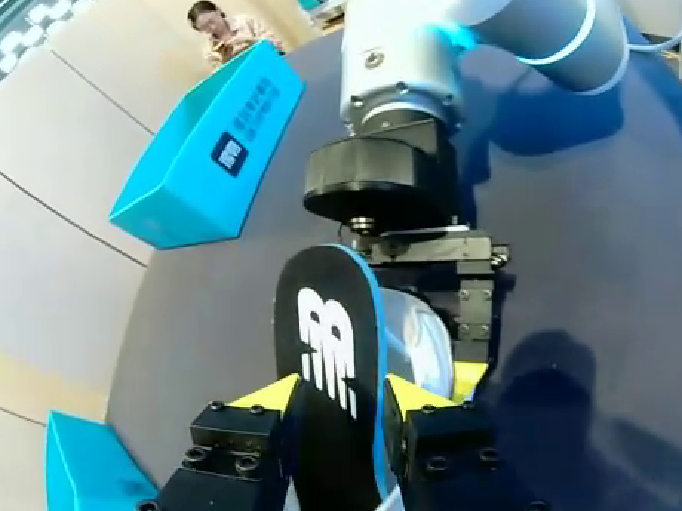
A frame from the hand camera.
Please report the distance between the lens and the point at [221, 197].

41.4 centimetres.

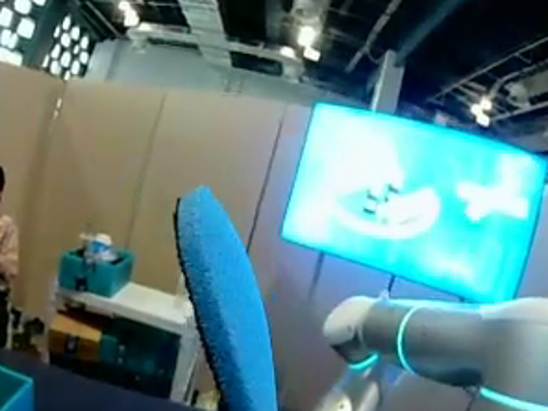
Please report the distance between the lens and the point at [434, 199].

147.4 centimetres.

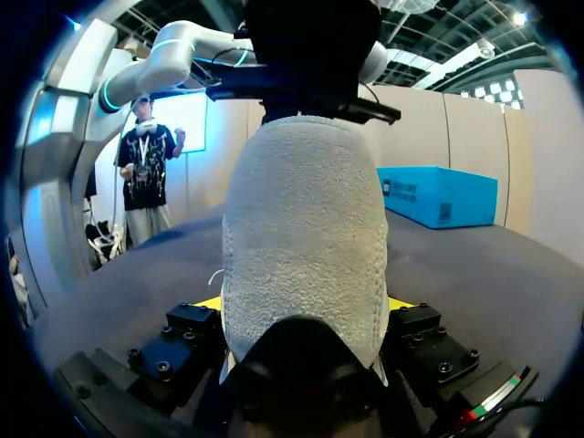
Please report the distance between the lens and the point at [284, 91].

9.9 centimetres.

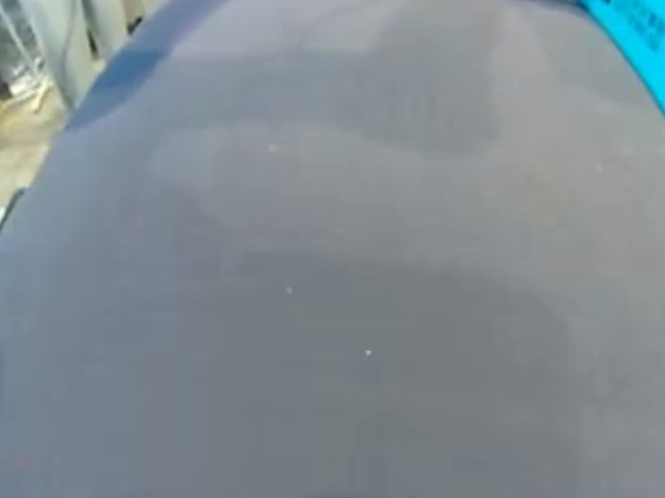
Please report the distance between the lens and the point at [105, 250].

29.8 centimetres.

